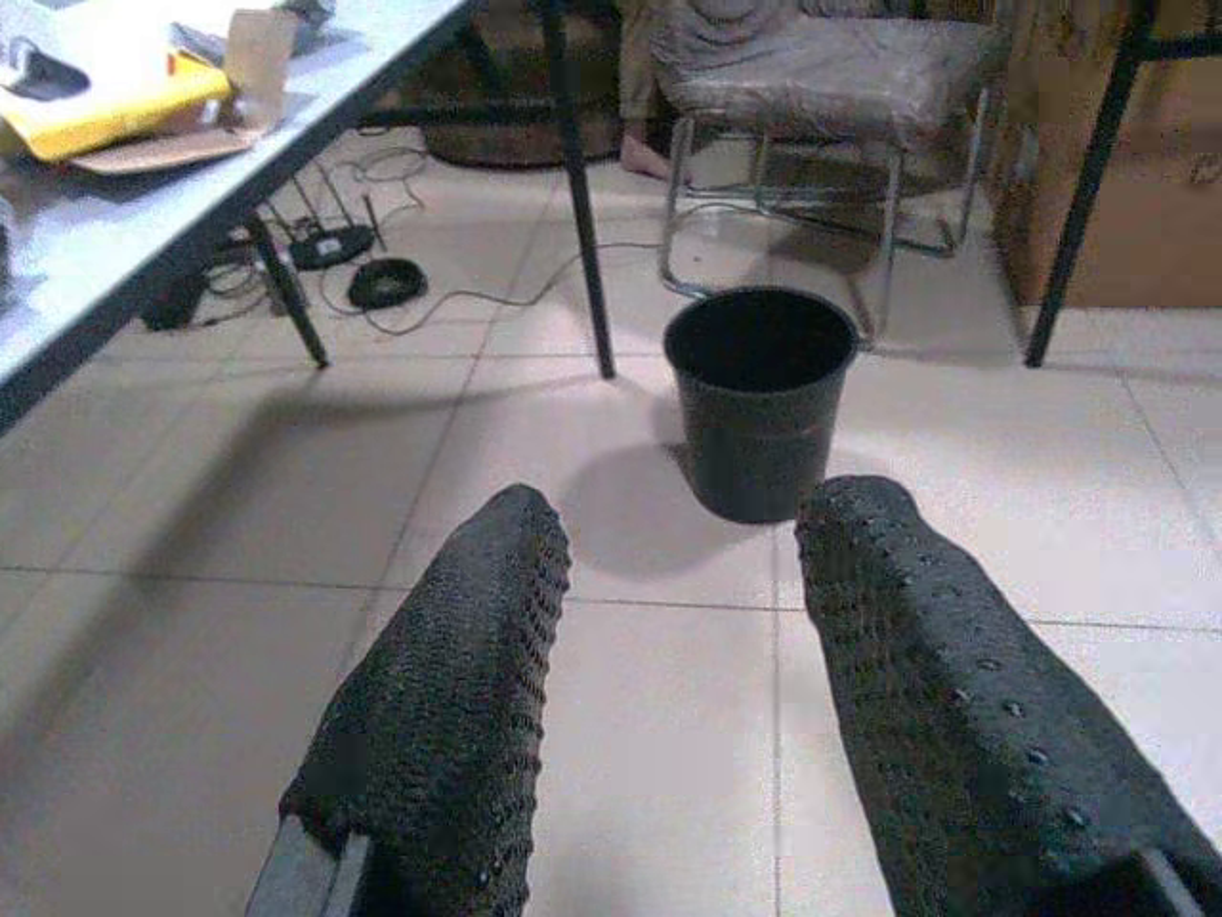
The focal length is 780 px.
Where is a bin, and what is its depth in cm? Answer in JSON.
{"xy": [758, 398], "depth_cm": 86.9}
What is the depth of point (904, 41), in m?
1.202
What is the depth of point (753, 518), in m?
1.037
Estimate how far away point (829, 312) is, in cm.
97.9
